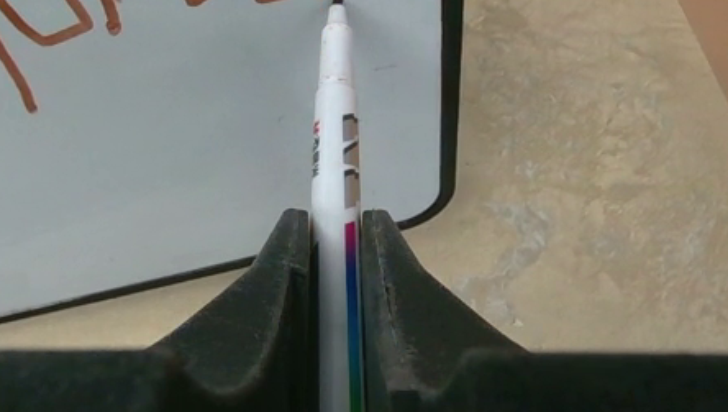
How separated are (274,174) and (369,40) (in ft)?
0.196

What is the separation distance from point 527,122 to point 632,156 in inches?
1.99

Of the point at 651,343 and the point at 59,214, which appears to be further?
the point at 651,343

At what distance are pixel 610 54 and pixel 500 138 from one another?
0.064 m

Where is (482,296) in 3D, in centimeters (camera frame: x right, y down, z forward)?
(5.1, 3.8, 31.3)

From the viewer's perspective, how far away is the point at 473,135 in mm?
312

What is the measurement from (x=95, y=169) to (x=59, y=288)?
0.067 m

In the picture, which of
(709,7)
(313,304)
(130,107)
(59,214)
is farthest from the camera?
(709,7)

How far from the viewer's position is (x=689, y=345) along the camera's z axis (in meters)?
0.323

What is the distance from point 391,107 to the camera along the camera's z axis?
0.216m

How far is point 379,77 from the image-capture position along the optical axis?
205 mm

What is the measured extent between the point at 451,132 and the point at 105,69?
0.359ft

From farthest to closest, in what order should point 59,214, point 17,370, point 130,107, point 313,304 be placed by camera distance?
point 59,214 → point 130,107 → point 313,304 → point 17,370

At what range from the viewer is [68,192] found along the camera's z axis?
0.218 m

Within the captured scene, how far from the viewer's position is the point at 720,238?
325 millimetres

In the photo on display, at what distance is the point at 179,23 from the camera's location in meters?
0.175

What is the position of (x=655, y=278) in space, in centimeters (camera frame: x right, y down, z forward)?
(12.9, 3.2, 32.2)

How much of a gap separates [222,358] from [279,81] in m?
0.133

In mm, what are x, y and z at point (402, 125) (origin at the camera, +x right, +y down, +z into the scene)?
(12, -25, 224)

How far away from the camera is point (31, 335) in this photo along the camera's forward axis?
29.2cm

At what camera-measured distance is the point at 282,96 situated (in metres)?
0.203

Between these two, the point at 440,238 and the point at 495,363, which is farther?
the point at 440,238
